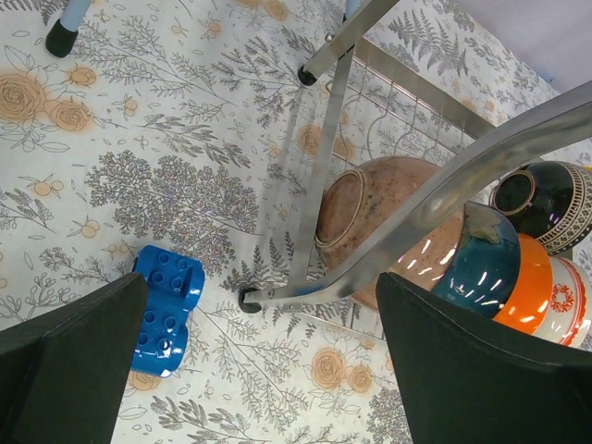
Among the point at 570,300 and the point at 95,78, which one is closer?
the point at 95,78

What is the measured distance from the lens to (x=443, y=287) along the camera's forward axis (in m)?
0.31

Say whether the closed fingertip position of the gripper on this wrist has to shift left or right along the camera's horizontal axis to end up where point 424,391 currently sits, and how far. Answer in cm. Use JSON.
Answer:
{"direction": "right", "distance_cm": 4.7}

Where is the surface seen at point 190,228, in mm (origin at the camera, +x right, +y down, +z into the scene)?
(-95, 5, 351)

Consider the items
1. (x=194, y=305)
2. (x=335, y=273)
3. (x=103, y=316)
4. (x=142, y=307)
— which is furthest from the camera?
(x=194, y=305)

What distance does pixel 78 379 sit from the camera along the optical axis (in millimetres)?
90

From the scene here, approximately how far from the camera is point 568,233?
1.407 feet

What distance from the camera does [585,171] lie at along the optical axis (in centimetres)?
43.8

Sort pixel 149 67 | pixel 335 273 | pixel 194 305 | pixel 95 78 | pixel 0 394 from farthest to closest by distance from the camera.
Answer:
pixel 149 67
pixel 95 78
pixel 194 305
pixel 335 273
pixel 0 394

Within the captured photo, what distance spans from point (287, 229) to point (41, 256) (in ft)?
0.71

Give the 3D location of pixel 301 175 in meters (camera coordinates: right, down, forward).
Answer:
(0.005, -0.049, 0.423)

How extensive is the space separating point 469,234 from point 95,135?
1.034 feet

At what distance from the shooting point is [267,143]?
0.41 m

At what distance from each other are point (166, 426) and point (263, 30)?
0.40 meters

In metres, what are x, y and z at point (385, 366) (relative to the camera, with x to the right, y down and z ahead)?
(0.094, 0.153, 0.425)

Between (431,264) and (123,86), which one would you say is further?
(123,86)

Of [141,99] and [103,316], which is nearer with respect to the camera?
[103,316]

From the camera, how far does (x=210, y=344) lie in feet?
1.11

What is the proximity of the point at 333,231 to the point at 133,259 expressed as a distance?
0.17 m

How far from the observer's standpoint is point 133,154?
33.9 centimetres

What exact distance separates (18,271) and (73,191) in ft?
0.24

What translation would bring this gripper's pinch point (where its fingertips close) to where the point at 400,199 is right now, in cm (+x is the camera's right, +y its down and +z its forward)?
(8.3, -3.6, 12.8)

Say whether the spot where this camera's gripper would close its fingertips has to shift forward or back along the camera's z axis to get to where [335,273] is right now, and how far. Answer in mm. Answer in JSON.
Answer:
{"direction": "forward", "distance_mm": 94}

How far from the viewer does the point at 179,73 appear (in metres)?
0.38

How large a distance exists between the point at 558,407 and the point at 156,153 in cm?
34.4

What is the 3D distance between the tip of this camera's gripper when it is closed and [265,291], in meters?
0.17

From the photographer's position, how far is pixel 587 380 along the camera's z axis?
0.06 m
